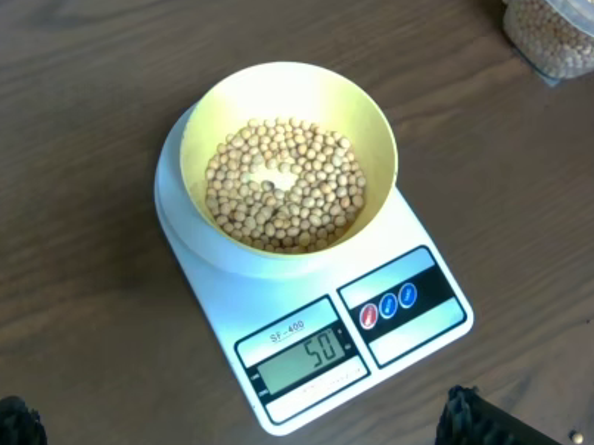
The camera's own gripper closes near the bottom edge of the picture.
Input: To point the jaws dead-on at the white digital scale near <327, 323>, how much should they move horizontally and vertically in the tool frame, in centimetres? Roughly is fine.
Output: Right: 5 centimetres, down: 10 centimetres.
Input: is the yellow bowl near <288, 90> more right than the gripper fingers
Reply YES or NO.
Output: YES.
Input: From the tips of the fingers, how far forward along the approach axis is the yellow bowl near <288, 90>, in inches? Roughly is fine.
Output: Approximately 9 inches.
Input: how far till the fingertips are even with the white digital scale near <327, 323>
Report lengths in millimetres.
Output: Approximately 177 millimetres.
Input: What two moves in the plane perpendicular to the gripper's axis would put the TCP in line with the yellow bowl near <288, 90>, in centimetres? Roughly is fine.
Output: Right: 3 centimetres, up: 3 centimetres.
